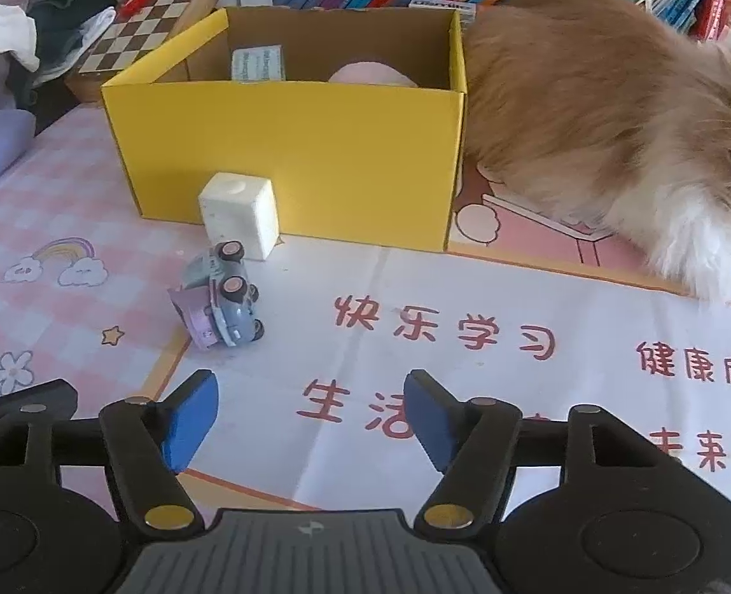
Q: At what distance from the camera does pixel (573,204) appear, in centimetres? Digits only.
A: 34.7
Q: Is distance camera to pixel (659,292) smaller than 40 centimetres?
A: yes
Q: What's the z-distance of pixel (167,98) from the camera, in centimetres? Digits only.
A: 26.3
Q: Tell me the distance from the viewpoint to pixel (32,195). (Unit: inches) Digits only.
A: 14.8
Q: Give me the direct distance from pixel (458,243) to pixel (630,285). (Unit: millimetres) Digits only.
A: 133
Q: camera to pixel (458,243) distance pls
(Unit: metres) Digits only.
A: 0.331
